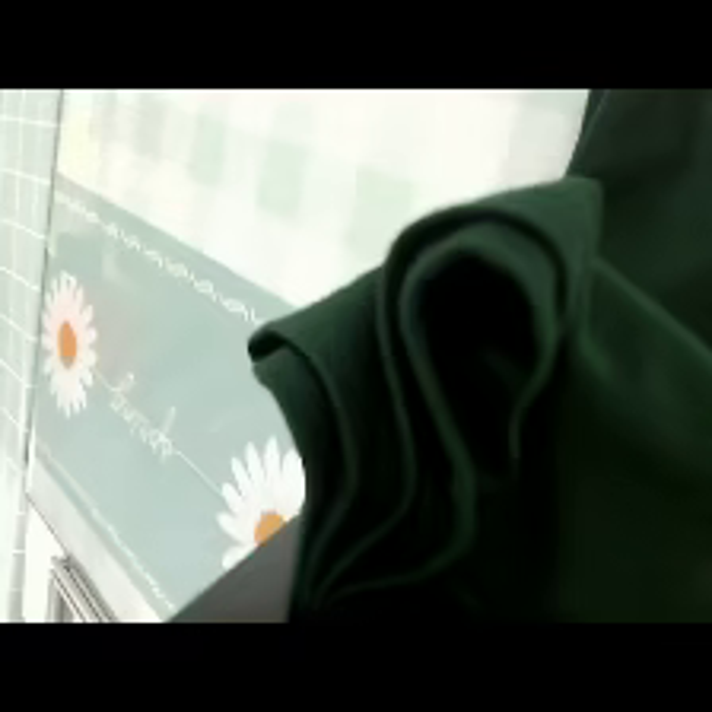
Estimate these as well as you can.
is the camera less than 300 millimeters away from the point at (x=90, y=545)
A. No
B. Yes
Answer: A. No
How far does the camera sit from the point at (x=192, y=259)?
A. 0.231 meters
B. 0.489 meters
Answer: B. 0.489 meters
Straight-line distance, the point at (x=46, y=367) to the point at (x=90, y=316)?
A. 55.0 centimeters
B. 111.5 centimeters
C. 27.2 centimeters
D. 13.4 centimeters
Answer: D. 13.4 centimeters
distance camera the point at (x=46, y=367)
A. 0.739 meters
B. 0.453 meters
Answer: A. 0.739 meters
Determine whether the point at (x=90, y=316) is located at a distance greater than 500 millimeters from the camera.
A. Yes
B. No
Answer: A. Yes
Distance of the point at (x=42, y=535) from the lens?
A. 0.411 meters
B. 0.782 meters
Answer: B. 0.782 meters
